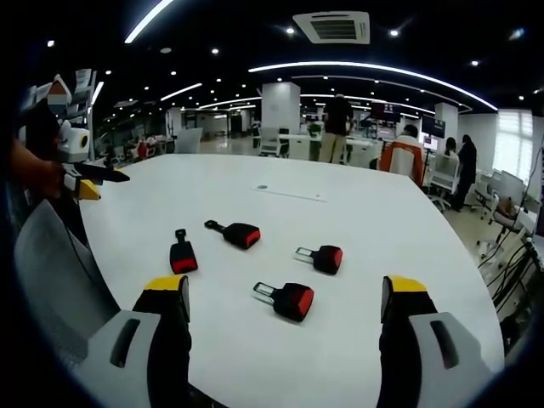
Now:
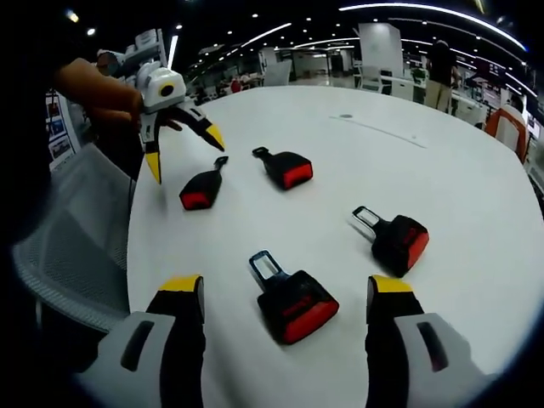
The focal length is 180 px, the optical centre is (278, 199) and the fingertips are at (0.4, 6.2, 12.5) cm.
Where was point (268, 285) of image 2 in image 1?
[273, 296]
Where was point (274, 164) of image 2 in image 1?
[229, 232]
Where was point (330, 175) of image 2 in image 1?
[270, 234]
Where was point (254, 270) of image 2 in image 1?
[260, 293]
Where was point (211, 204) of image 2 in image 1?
[197, 266]
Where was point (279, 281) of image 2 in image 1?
[278, 292]
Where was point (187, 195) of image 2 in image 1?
[176, 263]
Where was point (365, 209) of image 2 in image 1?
[302, 248]
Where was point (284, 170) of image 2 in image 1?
[243, 235]
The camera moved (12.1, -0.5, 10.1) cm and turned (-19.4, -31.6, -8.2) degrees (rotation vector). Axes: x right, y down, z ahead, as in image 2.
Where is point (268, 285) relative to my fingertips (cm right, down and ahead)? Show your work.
Same point in image 1: (273, 296)
Lens distortion: small
Corrected for the turn = (273, 296) rotated by (19.4, 31.6, 8.2) degrees = (366, 239)
Shift in x = 366 - 268 = 98 px
Pixels from centre = 366 - 278 = 88 px
Depth = (focal length * move right - pixels from centre * move ahead) / shift = (180 * 12.1 - 88 * 10.1) / 98 = (2178 - 888.8) / 98 = 1289.2 / 98 = 13.2 cm
Right of the camera: about -0.8 cm
Down from the camera: about 6.9 cm
Offset = (right, down, depth) - fingertips = (-0.8, 6.9, 13.2) - (0.4, 6.2, 12.5) = (-1.2, 0.7, 0.7) cm
Would closing now pinch that exact spot? maybe
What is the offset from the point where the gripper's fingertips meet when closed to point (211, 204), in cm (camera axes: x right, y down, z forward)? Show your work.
Same point in image 1: (197, 266)
Lens distortion: too large to triangulate
Depth by eye: about 24.8 cm
Right of the camera: about -9.7 cm
Down from the camera: about 0.8 cm
Offset = (right, down, depth) - fingertips = (-9.7, 0.8, 24.8) - (0.4, 6.2, 12.5) = (-10.1, -5.4, 12.3) cm
Would closing now pinch that exact spot? no
